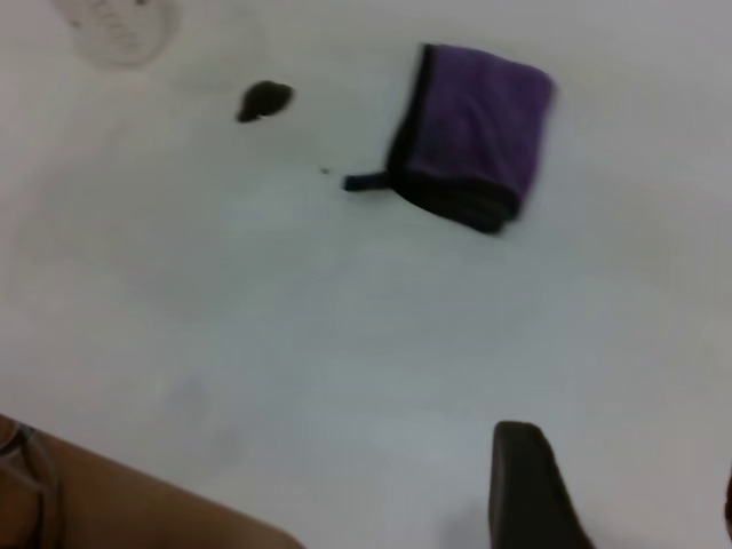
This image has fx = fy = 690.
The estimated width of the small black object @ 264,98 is 4.2 cm.
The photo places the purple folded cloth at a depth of 49.4 cm.
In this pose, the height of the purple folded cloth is 2.3 cm.
